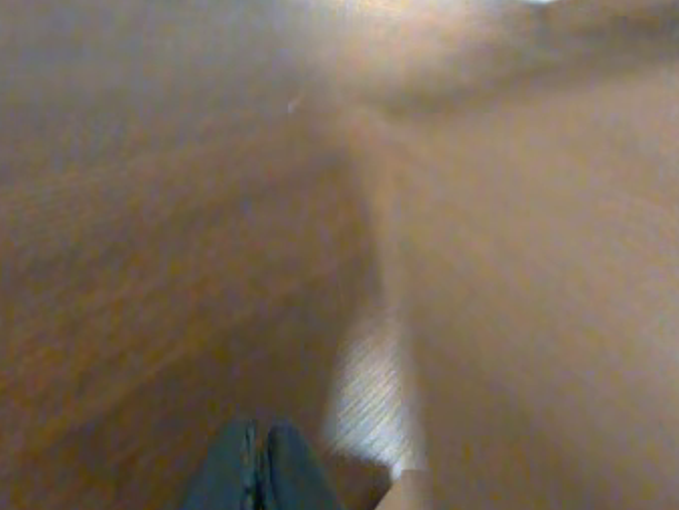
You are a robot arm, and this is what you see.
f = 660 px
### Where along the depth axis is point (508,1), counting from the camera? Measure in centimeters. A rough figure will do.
roughly 58 cm

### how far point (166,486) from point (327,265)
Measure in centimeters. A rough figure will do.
roughly 11 cm

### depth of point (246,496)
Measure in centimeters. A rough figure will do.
roughly 7 cm

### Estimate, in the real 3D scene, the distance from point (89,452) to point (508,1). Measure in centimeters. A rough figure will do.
roughly 55 cm

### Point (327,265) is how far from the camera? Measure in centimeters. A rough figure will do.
roughly 26 cm

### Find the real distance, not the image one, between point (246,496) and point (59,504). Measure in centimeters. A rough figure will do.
roughly 10 cm

